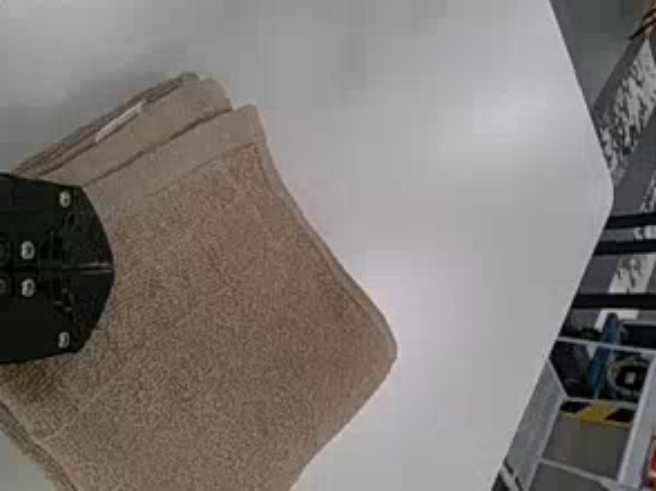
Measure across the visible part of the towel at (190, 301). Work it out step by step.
Actual size ≈ 16.6 cm
Opposite edges: (30, 454), (293, 203)
Size in pixels = sqrt((293 - 30)^2 + (454 - 203)^2) = 364 px
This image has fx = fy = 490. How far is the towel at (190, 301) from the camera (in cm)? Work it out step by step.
Distance from the camera = focal length * actual size / size in pixels = 490 * 16.6 / 364 = 22.3 cm
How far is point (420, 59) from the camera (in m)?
0.385
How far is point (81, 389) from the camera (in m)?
0.190
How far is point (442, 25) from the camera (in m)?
0.407
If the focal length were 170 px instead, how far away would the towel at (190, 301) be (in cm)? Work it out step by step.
Distance from the camera = focal length * actual size / size in pixels = 170 * 16.6 / 364 = 7.8 cm
